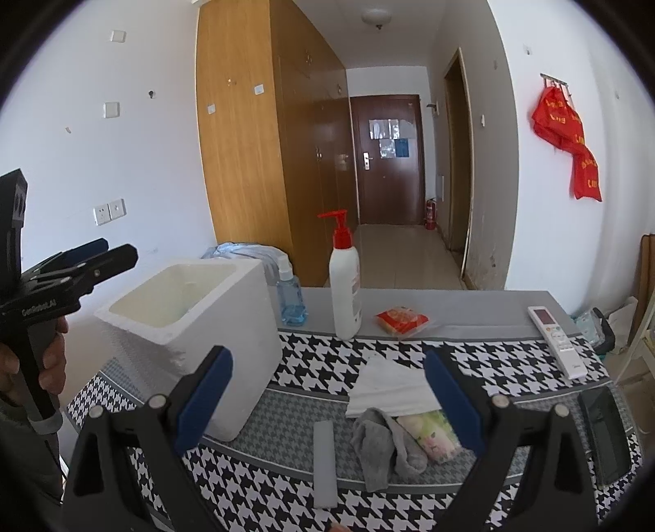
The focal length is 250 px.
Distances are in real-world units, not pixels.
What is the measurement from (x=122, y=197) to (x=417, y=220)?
3.658m

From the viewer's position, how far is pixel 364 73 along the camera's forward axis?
275.0 cm

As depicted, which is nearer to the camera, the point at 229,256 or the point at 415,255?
the point at 229,256

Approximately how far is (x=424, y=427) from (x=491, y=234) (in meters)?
1.550

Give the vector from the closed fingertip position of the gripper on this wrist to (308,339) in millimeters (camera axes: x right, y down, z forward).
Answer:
(-34, 65, 278)

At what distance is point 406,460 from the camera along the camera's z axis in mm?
174

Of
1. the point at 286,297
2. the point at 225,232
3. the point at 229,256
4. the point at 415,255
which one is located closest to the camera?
the point at 286,297

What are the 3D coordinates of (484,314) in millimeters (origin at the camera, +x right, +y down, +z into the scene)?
(293, 68, 402)

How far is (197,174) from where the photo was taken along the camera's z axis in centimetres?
136.9

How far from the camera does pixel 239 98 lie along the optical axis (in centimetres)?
114.2

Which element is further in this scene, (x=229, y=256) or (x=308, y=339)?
(x=229, y=256)

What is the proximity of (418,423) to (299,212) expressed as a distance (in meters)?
1.514

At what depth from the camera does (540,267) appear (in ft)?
3.395

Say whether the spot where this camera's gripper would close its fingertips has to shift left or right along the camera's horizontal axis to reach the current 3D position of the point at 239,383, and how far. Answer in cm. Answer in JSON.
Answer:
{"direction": "left", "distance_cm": 10.1}

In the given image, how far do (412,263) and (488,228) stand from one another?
1.053 m

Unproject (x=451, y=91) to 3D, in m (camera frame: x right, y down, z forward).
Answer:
(1.256, -1.910, 1.786)

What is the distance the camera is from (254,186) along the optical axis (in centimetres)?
139.2

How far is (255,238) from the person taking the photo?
156.2cm

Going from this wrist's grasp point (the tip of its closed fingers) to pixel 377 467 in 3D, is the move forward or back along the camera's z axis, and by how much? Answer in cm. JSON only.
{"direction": "forward", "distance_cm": 5.8}

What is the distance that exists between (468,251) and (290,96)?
1.810 m

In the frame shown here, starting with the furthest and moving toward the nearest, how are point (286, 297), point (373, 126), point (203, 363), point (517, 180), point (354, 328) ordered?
point (373, 126)
point (517, 180)
point (286, 297)
point (354, 328)
point (203, 363)

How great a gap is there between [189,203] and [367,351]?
1458 mm

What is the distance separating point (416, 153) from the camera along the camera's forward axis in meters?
3.160

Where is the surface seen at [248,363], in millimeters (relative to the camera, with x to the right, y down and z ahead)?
(-94, 100, 276)

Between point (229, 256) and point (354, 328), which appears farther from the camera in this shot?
point (229, 256)

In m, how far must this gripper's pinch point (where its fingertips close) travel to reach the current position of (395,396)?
0.166

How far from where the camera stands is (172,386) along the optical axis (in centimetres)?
19.5
